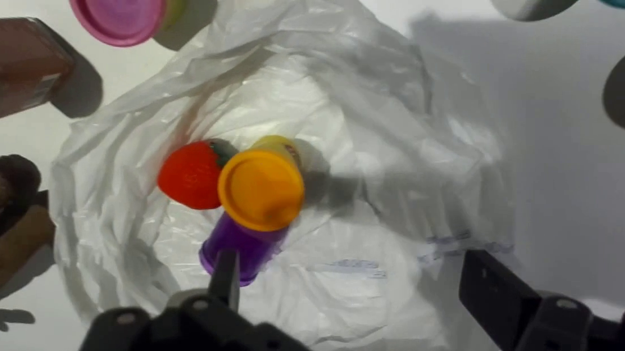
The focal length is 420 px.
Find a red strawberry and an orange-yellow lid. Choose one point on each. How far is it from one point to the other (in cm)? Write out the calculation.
Red strawberry: at (191, 175), depth ≈ 26.4 cm
Orange-yellow lid: at (261, 190), depth ≈ 24.7 cm
Difference across the image ≈ 4.6 cm
Depth difference = 26.4 - 24.7 = 1.7 cm
Total distance = √(difference across the image² + depth difference²) = √(4.6² + 1.7²) = 4.9 cm
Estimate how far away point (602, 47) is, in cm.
22.9
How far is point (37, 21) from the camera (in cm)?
27.3
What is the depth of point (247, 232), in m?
0.268
